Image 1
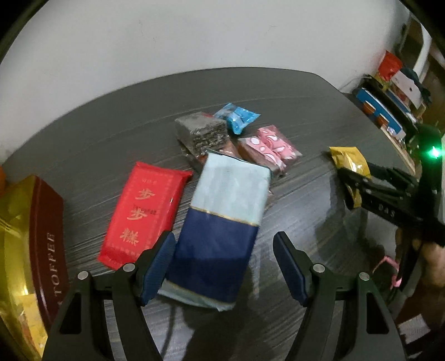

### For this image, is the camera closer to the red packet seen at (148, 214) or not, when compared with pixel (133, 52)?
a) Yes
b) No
a) Yes

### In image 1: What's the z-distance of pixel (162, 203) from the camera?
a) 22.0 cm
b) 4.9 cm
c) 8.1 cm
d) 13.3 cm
d) 13.3 cm

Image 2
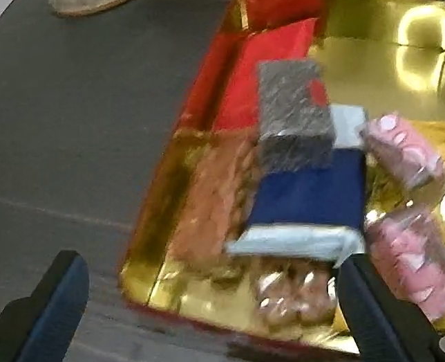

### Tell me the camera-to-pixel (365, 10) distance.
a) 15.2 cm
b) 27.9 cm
b) 27.9 cm

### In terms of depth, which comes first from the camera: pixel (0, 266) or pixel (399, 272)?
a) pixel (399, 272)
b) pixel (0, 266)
a) pixel (399, 272)

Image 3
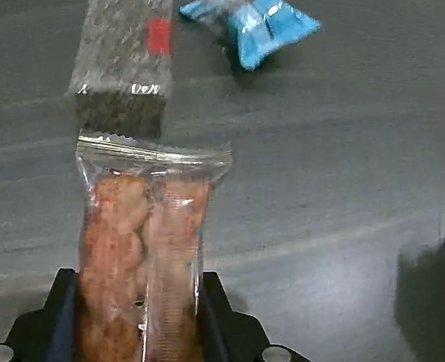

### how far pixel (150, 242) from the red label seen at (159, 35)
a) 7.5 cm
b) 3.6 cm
a) 7.5 cm

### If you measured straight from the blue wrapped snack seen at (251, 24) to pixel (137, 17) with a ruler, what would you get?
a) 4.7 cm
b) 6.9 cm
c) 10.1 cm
a) 4.7 cm

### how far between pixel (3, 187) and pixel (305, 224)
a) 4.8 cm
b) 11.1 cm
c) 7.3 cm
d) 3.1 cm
b) 11.1 cm

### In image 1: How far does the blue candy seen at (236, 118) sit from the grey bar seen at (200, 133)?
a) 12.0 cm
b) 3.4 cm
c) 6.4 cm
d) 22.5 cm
c) 6.4 cm

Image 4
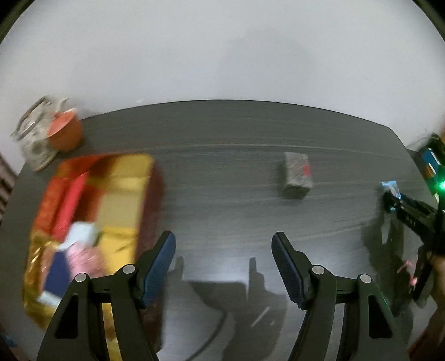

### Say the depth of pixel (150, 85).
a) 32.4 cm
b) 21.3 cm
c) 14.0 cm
a) 32.4 cm

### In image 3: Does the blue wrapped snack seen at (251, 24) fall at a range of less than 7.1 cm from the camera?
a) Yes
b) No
b) No

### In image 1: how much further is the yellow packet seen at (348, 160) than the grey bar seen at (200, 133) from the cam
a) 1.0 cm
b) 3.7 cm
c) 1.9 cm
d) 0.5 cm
b) 3.7 cm

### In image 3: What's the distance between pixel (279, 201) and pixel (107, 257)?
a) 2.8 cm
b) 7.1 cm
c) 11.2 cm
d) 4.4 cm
b) 7.1 cm

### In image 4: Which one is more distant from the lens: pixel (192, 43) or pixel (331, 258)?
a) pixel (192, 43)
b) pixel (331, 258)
a) pixel (192, 43)

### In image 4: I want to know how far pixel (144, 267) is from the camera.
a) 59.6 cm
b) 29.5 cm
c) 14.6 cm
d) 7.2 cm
d) 7.2 cm

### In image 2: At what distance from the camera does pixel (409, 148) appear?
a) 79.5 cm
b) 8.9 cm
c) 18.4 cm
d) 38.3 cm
c) 18.4 cm

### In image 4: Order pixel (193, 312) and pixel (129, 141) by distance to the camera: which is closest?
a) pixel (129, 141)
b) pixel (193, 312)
b) pixel (193, 312)

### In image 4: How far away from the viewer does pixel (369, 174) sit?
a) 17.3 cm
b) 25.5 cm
b) 25.5 cm

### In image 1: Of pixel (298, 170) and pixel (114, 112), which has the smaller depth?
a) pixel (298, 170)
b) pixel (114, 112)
a) pixel (298, 170)

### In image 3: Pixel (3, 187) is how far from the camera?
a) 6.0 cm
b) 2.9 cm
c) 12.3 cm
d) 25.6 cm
c) 12.3 cm

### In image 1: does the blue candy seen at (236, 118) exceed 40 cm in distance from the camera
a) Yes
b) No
b) No

